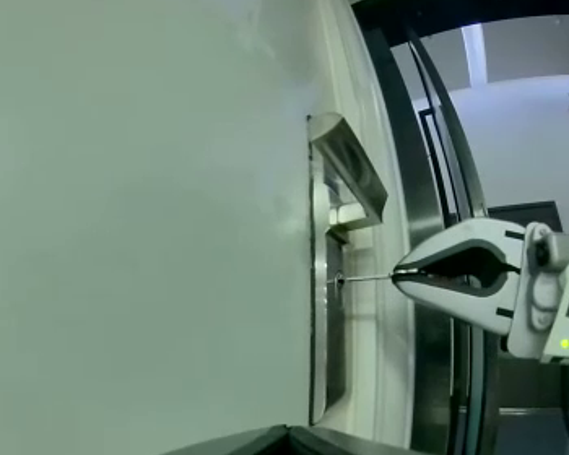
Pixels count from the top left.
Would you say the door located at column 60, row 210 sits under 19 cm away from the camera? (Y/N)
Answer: Y.
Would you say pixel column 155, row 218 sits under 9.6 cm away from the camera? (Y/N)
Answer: N.
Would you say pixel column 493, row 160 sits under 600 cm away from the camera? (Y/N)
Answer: Y.
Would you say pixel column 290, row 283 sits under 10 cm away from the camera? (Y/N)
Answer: N.
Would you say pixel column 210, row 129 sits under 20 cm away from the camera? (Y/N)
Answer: Y.
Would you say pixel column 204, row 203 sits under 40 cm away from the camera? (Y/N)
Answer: Y.
